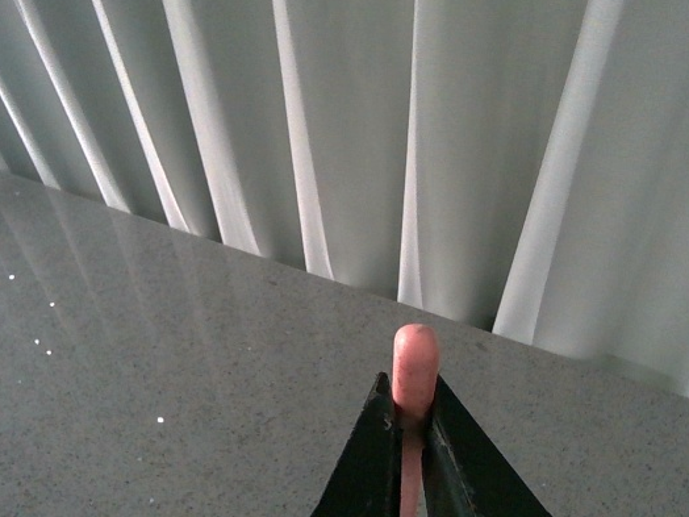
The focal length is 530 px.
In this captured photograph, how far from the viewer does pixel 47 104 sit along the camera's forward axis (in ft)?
2.704

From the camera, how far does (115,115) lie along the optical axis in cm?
75.4

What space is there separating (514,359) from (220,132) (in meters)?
0.422

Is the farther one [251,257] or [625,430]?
[251,257]

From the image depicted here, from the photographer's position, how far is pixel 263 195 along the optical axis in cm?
67.5

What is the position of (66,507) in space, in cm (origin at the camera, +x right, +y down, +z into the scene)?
(-24.2, 21.6, 44.8)

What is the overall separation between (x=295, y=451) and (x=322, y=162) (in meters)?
0.298

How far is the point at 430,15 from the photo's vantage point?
40.9 centimetres

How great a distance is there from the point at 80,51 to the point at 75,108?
0.080 meters

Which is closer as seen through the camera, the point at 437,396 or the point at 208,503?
the point at 437,396

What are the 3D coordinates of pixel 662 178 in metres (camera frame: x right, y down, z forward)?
(0.255, -0.064, 0.416)

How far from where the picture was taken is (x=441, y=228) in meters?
0.534

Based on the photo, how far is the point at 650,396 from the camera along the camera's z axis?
0.497m

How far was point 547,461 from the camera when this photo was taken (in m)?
0.450

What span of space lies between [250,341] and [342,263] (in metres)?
0.150

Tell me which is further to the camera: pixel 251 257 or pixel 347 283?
pixel 251 257

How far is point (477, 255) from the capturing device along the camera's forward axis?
55.6 cm

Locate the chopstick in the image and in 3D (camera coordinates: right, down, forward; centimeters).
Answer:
[414, 350], at (1.1, 1.5, 8.4)
